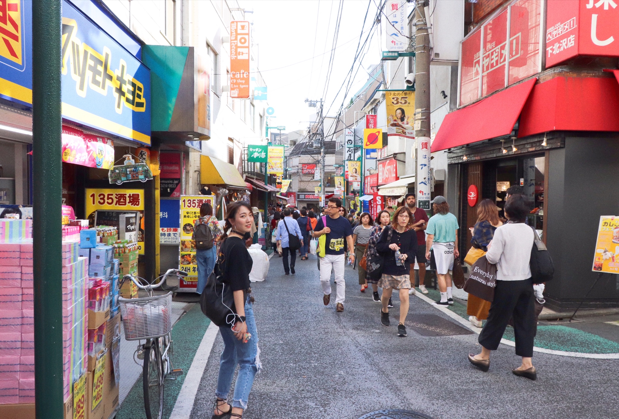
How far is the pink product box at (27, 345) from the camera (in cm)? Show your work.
Endpoints: (27, 333), (27, 356)
True size ≈ 14.1 cm
Apparent size = 356 - 333 = 23 px
Focal length ≈ 420 px
Distance from the camera = focal length × true size / apparent size = 420 × 14.1 / 23 = 257.5 cm
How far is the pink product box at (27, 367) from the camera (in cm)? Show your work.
Endpoints: (26, 356), (27, 379)
True size ≈ 13.9 cm
Apparent size = √((27 - 26)² + (379 - 356)²) = 23 px
Distance from the camera = focal length × true size / apparent size = 420 × 13.9 / 23 = 253.8 cm
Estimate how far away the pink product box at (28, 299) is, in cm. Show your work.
Endpoints: (27, 287), (27, 309)
True size ≈ 13.4 cm
Apparent size = 309 - 287 = 22 px
Distance from the camera = focal length × true size / apparent size = 420 × 13.4 / 22 = 255.8 cm
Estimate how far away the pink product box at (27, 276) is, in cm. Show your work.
Endpoints: (27, 266), (27, 287)
True size ≈ 13.3 cm
Apparent size = 287 - 266 = 21 px
Distance from the camera = focal length × true size / apparent size = 420 × 13.3 / 21 = 266.0 cm
